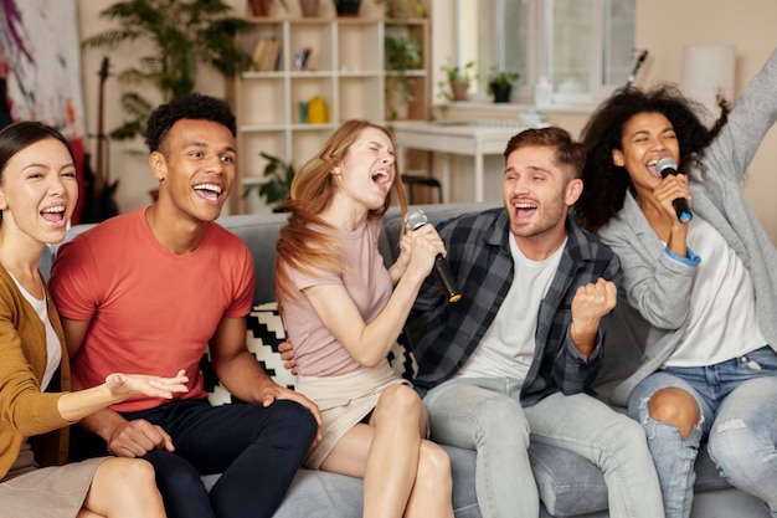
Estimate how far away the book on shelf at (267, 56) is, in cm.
628.1
